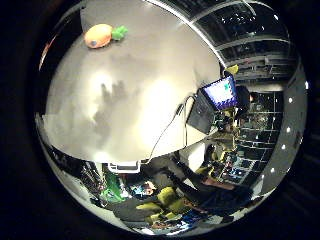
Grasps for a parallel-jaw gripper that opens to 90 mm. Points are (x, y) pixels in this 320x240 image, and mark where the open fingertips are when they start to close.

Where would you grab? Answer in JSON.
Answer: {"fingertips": [[177, 105], [178, 120]]}

